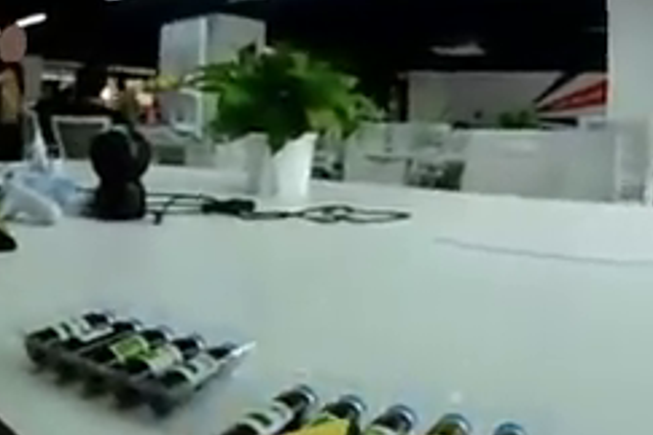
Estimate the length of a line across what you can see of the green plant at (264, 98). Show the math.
Real size ≈ 29.5 cm
Endpoints: (215, 110), (354, 79)
Size in pixels = √((354 - 215)² + (110 - 79)²) = 142 px
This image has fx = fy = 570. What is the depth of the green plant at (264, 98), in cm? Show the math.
Distance = focal length × real size / size in pixels = 570 × 29.5 / 142 = 118.4 cm
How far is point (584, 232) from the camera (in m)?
0.809
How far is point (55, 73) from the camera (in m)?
5.638
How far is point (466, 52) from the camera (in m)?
5.740
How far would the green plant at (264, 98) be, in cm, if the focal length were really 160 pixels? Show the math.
Distance = focal length × real size / size in pixels = 160 × 29.5 / 142 = 33.2 cm
